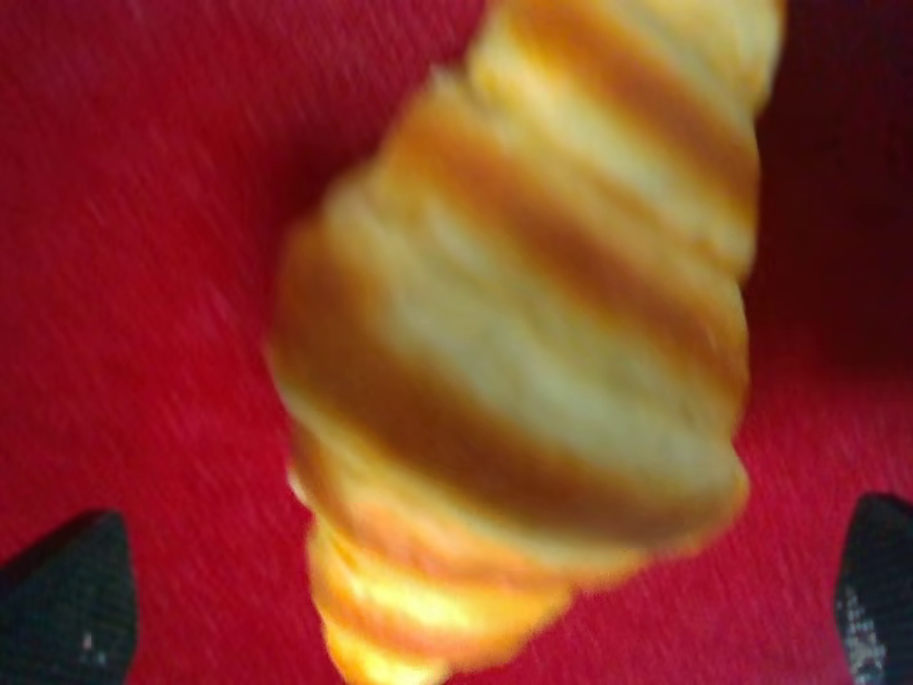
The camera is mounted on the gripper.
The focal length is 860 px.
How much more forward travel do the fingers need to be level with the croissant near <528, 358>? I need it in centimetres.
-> 1.1 centimetres
